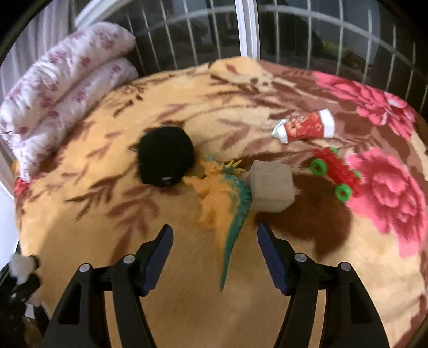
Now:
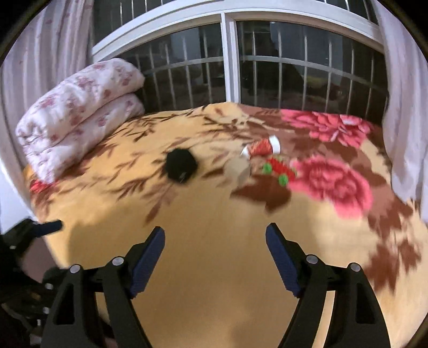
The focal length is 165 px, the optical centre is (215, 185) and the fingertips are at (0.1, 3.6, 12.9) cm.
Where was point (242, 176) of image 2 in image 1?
[280, 183]
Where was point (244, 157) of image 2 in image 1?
[277, 141]
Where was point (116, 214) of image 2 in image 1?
[74, 246]
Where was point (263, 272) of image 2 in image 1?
out of view
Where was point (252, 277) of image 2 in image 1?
out of view
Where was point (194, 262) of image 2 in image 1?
out of view
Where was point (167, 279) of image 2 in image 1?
out of view
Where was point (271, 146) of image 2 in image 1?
[323, 126]
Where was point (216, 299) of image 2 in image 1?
out of view
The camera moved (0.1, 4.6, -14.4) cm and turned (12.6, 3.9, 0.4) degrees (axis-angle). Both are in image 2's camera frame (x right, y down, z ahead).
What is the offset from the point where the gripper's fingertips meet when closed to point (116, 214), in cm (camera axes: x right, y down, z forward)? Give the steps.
Match in image 1: (74, 246)
Lens distortion: too large to triangulate
Depth ≈ 24.0 cm
Right of the camera ≈ -16.8 cm
Down from the camera ≈ 4.8 cm
From the fingertips = (right, down, depth) - fingertips = (-16.8, 4.8, 24.0) - (0.1, 3.6, 12.9) = (-16.9, 1.2, 11.1) cm
If I closed now, would that point be between the fingertips? no
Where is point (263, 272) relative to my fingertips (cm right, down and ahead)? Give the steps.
Match in image 1: out of view, so can't triangulate
Depth ≈ 16.2 cm
Right of the camera ≈ 5.4 cm
Down from the camera ≈ 9.8 cm
From the fingertips = (right, down, depth) - fingertips = (5.4, 9.8, 16.2) - (0.1, 3.6, 12.9) = (5.3, 6.2, 3.3) cm
If I closed now, would that point be between the fingertips? no
